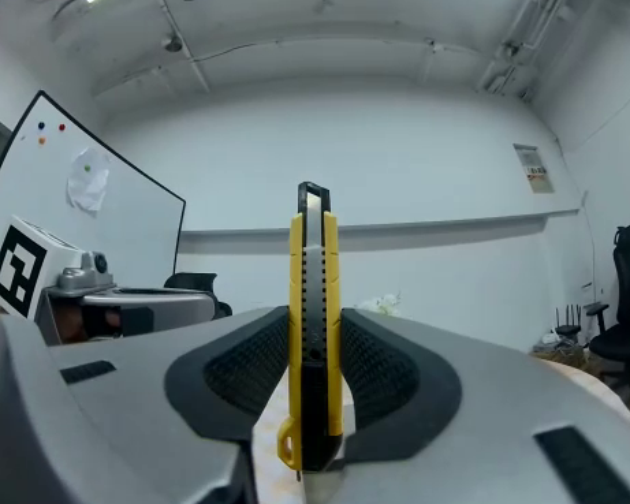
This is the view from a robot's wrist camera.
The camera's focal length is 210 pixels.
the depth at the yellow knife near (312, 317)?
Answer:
4.4 inches
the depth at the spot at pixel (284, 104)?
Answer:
60.6 inches
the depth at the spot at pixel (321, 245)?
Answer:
4.5 inches
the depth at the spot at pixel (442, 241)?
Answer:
56.0 inches
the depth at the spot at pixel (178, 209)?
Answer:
52.4 inches
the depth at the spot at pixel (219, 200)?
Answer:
56.0 inches
